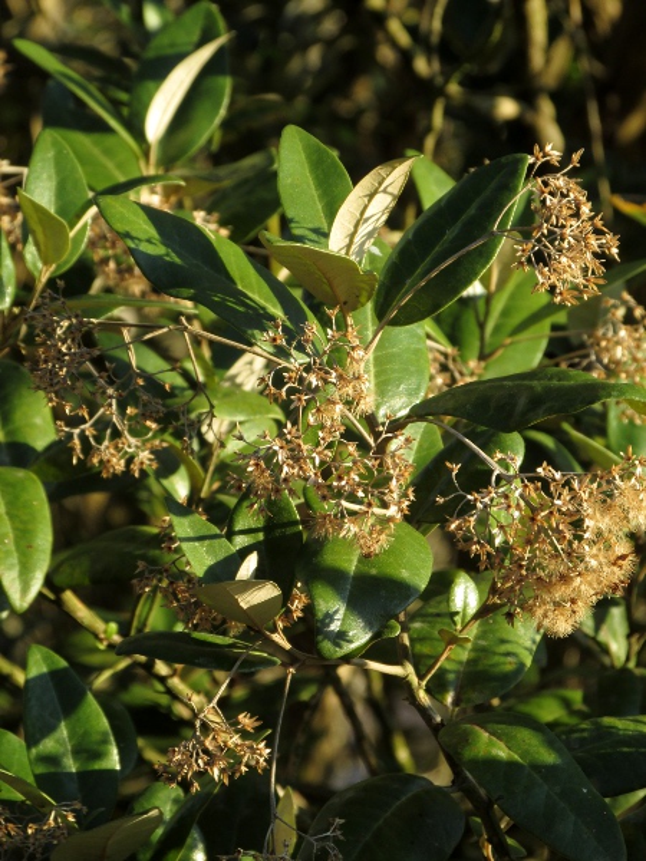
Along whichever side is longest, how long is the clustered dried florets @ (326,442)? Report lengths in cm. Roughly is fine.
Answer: Around 8 centimetres long.
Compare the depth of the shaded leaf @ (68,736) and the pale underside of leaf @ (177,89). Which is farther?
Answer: That's the pale underside of leaf.
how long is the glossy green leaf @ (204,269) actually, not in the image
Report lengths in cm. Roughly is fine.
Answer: That's around 8 centimetres.
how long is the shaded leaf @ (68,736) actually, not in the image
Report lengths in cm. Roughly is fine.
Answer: 7 centimetres.
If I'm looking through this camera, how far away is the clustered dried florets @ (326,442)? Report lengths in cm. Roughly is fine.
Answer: Approximately 53 centimetres.
